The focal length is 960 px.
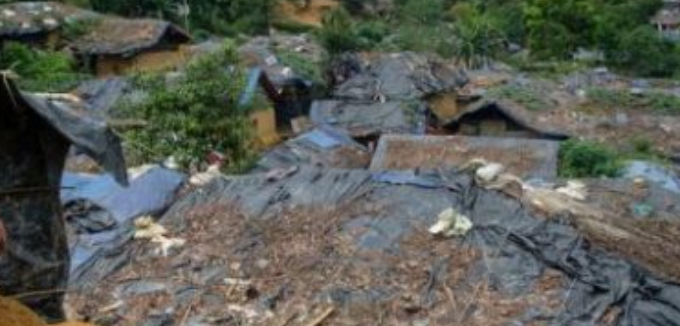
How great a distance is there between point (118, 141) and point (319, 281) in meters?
3.95

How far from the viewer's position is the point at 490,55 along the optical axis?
45.7 metres

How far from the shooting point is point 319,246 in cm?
997

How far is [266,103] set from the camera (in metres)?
27.4

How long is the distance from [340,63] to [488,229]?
25.3 metres

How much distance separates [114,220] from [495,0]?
53073 millimetres

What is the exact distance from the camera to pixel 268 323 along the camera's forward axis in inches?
347

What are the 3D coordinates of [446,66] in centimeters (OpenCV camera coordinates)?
(374, -338, 3424)

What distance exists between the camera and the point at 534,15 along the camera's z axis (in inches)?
1826

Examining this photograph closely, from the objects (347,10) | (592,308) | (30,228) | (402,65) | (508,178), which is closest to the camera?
(30,228)

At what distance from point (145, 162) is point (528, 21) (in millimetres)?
33512

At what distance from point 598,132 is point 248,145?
1222cm

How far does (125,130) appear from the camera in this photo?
1746 cm

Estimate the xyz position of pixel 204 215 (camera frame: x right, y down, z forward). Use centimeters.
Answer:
(-159, 61, 1116)

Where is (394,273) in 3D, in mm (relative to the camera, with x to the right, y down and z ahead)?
(535, 1084, 9347)

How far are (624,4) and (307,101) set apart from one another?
26.6 metres

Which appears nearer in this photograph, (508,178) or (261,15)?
(508,178)

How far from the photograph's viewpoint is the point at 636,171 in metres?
19.5

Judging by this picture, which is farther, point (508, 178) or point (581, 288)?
point (508, 178)

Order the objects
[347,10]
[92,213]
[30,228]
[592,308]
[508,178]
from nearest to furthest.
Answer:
[30,228] < [592,308] < [508,178] < [92,213] < [347,10]

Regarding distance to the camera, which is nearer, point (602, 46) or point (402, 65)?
point (402, 65)

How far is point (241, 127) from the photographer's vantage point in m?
17.1

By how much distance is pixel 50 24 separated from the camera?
34035 millimetres
